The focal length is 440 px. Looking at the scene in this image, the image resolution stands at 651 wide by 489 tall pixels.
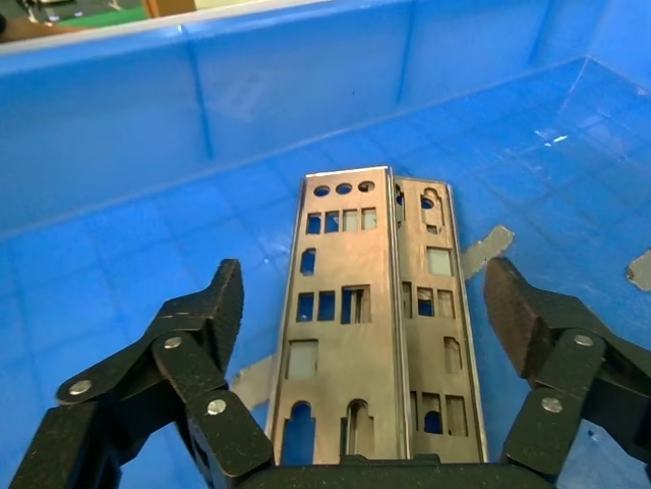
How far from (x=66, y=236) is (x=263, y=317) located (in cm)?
10.1

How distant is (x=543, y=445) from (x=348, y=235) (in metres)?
0.13

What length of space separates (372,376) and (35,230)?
0.546ft

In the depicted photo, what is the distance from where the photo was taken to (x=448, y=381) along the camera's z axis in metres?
0.16

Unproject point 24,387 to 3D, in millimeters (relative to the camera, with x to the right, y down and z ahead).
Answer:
(-107, 51, 157)

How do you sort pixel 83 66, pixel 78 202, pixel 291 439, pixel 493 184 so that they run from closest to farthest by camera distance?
pixel 291 439 → pixel 83 66 → pixel 78 202 → pixel 493 184

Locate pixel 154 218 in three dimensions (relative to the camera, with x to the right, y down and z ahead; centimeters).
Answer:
(-8.2, -1.2, 21.4)

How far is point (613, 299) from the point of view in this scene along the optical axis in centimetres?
19.7

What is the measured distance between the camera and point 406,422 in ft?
0.47

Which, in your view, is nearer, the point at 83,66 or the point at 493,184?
the point at 83,66

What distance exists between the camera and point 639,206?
9.39 inches

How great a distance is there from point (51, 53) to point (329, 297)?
142 millimetres

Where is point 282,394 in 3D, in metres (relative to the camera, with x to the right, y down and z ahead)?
(-0.015, 0.053, 0.156)

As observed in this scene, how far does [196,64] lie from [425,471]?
0.19 m

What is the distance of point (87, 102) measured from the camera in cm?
18.2

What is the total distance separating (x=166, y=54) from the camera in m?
0.19

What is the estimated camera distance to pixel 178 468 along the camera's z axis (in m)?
0.14

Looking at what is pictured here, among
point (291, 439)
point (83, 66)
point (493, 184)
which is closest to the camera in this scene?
point (291, 439)

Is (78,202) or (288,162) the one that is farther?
(288,162)

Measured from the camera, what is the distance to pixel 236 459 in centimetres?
7.5

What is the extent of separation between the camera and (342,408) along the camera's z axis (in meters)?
0.15

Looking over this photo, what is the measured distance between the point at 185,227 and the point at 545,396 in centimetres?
17.1
